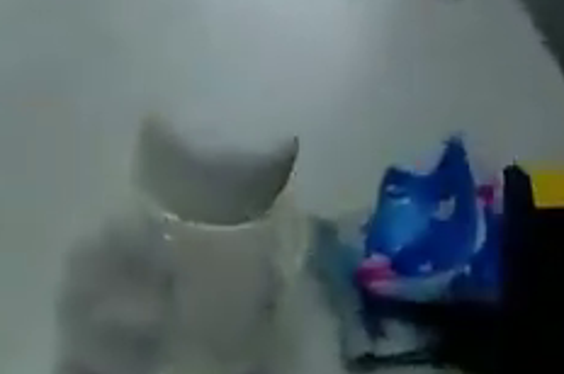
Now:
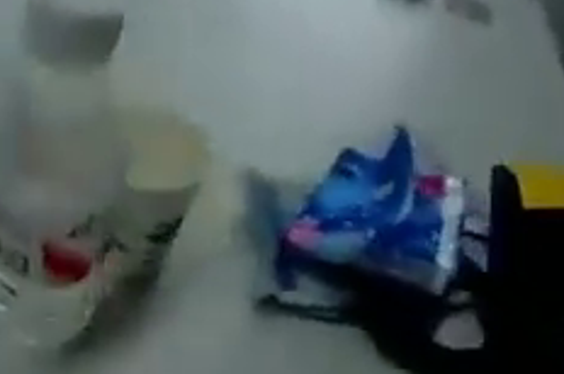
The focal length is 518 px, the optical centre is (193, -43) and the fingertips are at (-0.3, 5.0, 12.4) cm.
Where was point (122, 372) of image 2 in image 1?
out of view
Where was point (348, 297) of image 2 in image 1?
[433, 335]
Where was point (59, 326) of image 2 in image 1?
out of view
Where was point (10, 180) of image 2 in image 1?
[138, 365]
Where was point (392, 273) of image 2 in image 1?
[470, 298]
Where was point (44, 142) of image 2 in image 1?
[180, 314]
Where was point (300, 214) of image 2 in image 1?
[366, 252]
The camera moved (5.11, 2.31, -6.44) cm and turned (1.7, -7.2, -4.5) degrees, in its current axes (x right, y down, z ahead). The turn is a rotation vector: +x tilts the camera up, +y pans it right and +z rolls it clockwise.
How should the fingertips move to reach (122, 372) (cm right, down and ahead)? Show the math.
Match in image 1: out of view, so can't triangulate
Depth by eye ≈ 18.6 cm
Right of the camera ≈ -3.4 cm
Down from the camera ≈ 19.8 cm
Offset = (right, down, depth) - fingertips = (-3.4, 19.8, 18.6) - (-0.3, 5.0, 12.4) = (-3.1, 14.8, 6.2) cm
If I closed now, would that point be between the fingertips? no
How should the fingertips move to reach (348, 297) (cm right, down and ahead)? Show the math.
Match in image 1: (433, 335)
Lens distortion: too large to triangulate
Depth by eye ≈ 24.8 cm
Right of the camera ≈ 9.2 cm
Down from the camera ≈ 20.1 cm
Offset = (right, down, depth) - fingertips = (9.2, 20.1, 24.8) - (-0.3, 5.0, 12.4) = (9.5, 15.1, 12.4) cm
If I closed now, would that point be between the fingertips? no
